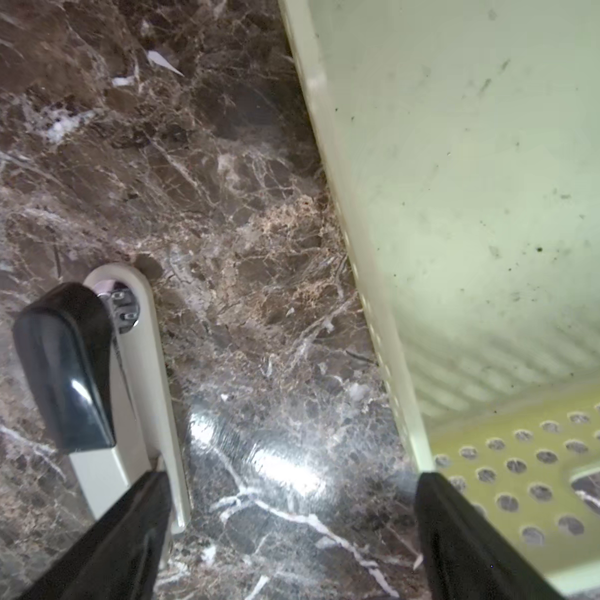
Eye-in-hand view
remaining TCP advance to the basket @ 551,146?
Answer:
Approximately 126 millimetres.
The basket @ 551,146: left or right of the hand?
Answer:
Right.
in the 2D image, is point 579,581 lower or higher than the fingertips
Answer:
Lower.
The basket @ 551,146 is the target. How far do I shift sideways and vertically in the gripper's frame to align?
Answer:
Right 134 millimetres, then up 76 millimetres.
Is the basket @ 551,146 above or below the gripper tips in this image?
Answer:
Above.
